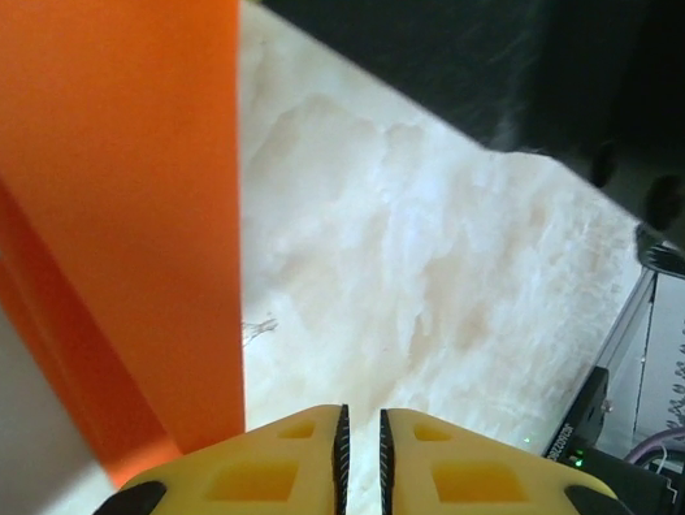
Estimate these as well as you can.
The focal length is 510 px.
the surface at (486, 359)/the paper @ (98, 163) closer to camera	the paper @ (98, 163)
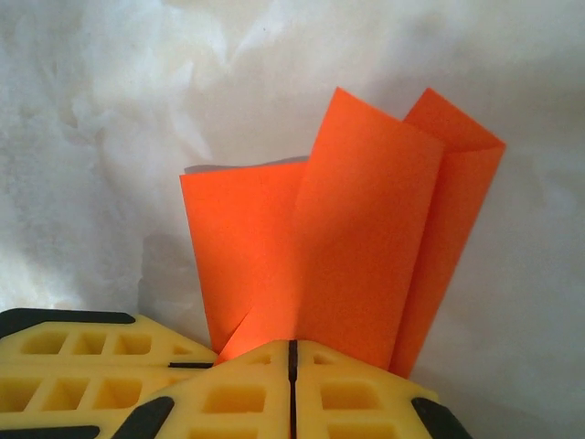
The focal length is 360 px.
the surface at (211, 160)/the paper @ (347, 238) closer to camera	the paper @ (347, 238)
